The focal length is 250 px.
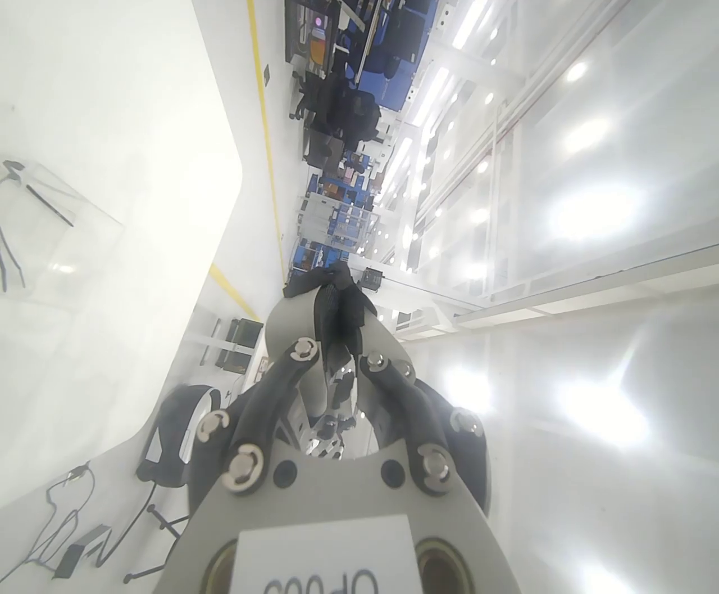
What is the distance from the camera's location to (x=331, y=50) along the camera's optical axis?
232.8 centimetres

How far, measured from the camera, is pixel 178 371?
1.990 meters

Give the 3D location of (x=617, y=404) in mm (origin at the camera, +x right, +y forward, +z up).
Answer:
(3394, 3135, -1370)

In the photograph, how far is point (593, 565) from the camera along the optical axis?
2883 mm

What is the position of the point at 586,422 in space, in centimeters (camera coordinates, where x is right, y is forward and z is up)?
(318.7, 331.5, -168.6)

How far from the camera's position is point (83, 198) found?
247 millimetres

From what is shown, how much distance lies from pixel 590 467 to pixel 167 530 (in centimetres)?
484.2

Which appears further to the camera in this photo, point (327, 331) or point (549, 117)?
point (549, 117)

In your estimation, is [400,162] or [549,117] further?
[400,162]

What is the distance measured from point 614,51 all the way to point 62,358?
644.0 cm

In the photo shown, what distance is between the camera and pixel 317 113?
312.8cm

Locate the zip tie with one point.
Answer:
(332,284)

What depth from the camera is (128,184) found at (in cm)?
29.3

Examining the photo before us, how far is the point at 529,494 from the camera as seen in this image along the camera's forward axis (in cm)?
359.3

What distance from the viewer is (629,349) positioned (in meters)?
3.253

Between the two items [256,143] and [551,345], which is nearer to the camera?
[256,143]

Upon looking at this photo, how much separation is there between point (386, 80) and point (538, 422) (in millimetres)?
5169

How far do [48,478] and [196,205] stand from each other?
41.4cm
